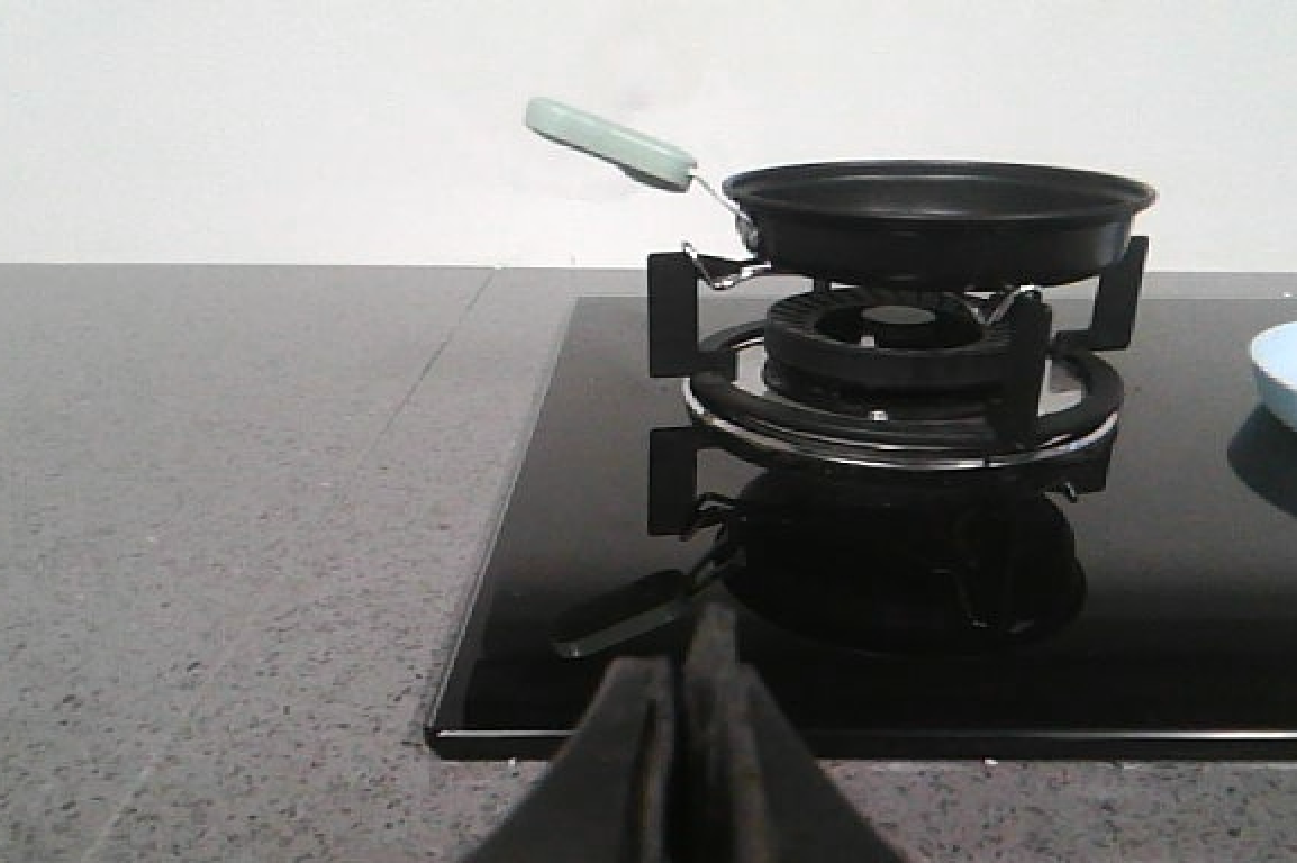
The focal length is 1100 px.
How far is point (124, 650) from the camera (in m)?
0.29
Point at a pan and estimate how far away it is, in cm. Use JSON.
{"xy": [940, 225], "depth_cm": 35.2}
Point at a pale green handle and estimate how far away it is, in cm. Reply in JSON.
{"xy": [650, 158], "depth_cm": 39.7}
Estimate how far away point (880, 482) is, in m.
0.38
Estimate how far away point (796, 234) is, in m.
0.38
